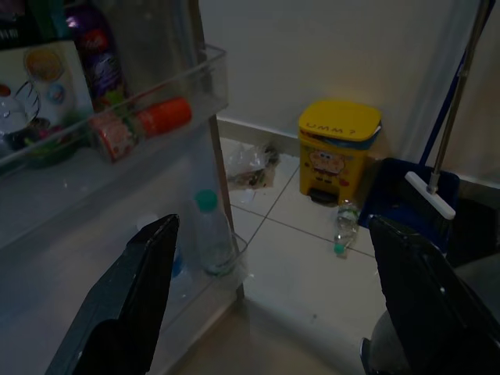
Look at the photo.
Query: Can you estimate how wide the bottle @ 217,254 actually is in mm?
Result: Roughly 50mm.
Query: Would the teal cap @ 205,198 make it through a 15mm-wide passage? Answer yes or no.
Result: no
